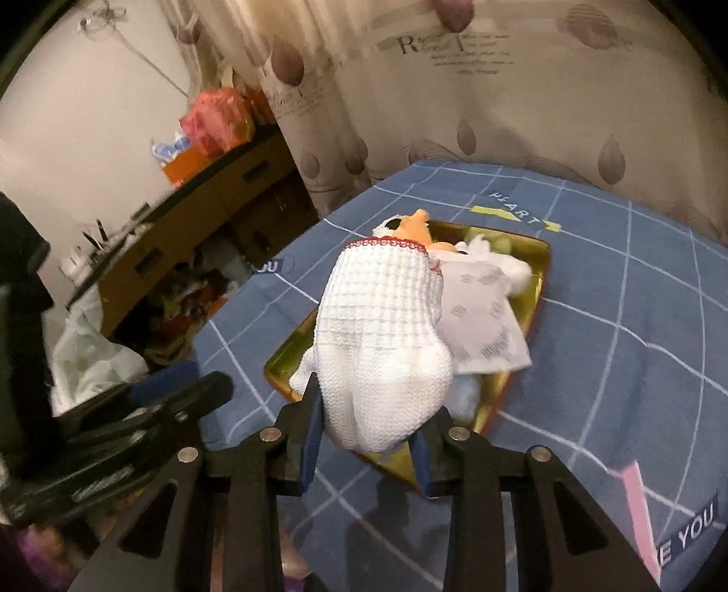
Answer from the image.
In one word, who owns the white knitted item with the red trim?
Unknown
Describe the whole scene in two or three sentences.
A black gripper is holding a white textured knit item over a shiny gold tray that contains soft toys and a pale packet. The tray rests on a blue cover with a white grid pattern. Behind it hang beige curtains with a drop-shaped print, and to the left is a wooden piece of furniture with a reddish plastic bag on top.
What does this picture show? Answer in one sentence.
A black gripper holds a white knitted item with red trim above a gold-coloured tray of soft things on a blue bed cover.
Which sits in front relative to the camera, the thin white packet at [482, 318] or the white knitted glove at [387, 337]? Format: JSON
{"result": "white knitted glove"}
